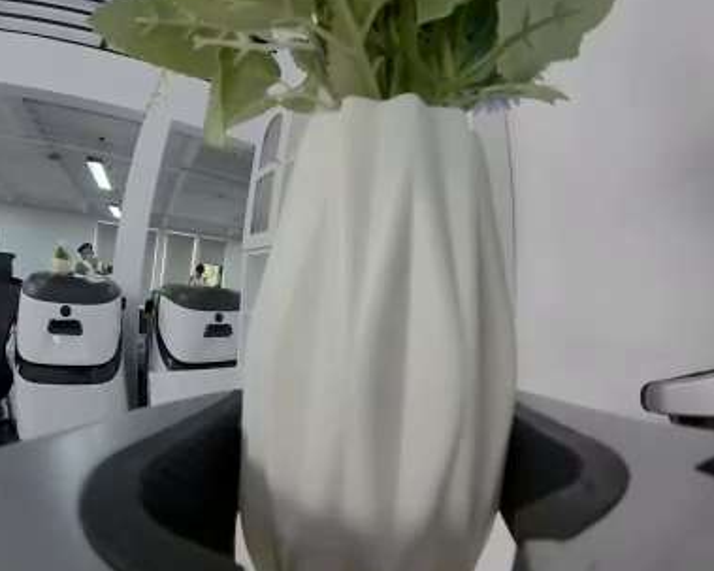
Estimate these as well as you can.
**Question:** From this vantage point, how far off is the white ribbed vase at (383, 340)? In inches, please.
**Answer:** The camera is 2.8in from the white ribbed vase at (383, 340).

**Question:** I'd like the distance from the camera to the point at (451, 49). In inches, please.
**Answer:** 3.0in or so.

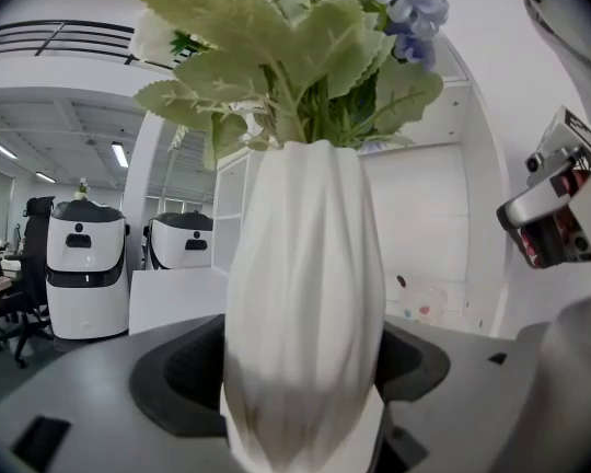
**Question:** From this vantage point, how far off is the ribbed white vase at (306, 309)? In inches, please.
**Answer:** The camera is 2.6in from the ribbed white vase at (306, 309).

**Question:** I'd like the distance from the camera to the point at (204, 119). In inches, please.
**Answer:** 3.0in or so.

